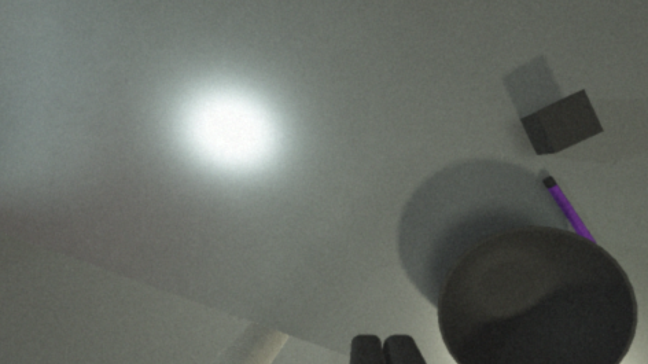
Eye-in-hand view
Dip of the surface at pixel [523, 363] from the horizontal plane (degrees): 58
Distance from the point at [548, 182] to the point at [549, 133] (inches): 2.1
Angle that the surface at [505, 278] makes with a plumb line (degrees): 90
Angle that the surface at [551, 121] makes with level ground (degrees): 1
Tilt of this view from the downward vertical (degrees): 14
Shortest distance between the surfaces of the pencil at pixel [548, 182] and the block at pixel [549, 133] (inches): 0.9
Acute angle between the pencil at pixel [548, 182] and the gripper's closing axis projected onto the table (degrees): 55
